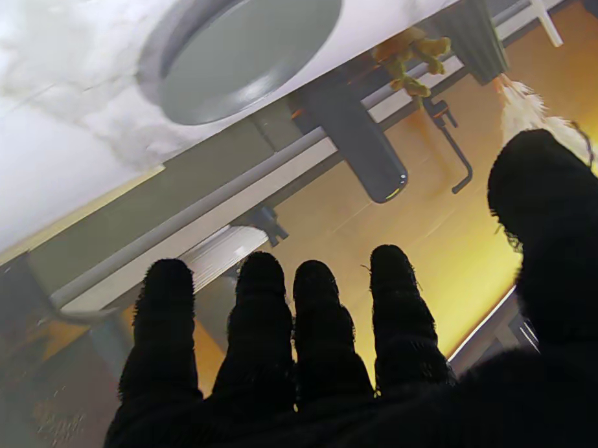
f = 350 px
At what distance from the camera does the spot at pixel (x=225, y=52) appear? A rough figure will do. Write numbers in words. Twenty-seven centimetres.
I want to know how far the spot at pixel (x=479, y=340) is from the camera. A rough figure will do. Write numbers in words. Fifty-six centimetres.
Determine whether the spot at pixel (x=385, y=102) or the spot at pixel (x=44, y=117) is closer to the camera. The spot at pixel (x=44, y=117).
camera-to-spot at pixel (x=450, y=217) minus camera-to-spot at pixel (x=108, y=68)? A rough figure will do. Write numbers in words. Thirty-five centimetres.
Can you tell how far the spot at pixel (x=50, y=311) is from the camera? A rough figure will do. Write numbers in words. Forty-two centimetres.
